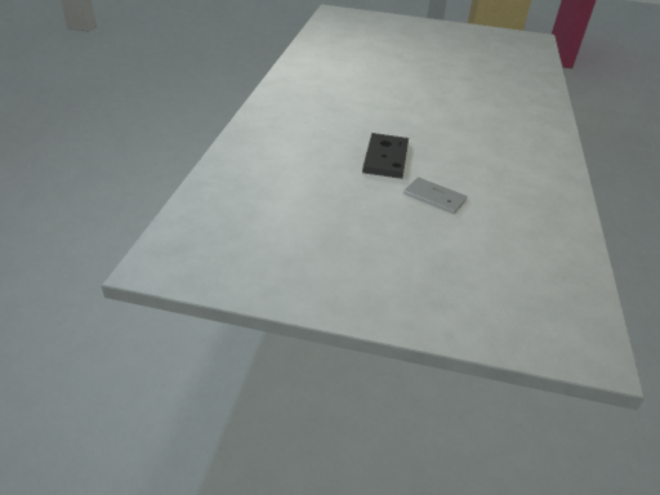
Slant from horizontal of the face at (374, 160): 0°
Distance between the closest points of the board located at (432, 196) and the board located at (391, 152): 2.6 cm
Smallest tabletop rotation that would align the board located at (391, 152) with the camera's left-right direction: 80°
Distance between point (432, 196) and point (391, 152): 16.2 cm
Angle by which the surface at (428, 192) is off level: 1°
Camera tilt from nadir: 50°
